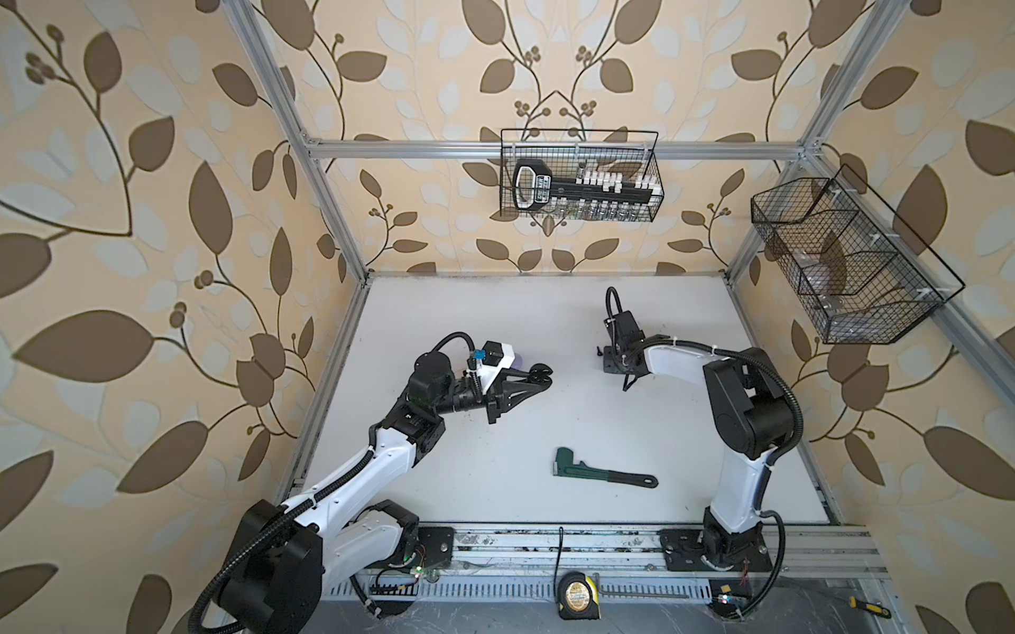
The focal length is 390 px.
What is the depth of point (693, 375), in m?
0.602
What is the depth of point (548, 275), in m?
1.255
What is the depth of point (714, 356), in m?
0.587
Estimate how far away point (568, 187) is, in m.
0.850
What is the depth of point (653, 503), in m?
0.820
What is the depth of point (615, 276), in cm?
122.3
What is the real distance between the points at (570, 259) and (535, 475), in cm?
66.0
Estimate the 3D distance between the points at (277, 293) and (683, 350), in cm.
84.5
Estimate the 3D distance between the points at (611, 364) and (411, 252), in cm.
69.1
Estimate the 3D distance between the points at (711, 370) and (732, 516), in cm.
27.0
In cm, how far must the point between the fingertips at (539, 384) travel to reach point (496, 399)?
9.8
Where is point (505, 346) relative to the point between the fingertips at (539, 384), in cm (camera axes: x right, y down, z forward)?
-5.9, -7.5, -7.6
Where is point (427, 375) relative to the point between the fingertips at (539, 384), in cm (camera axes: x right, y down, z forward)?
-17.6, -3.3, -11.1
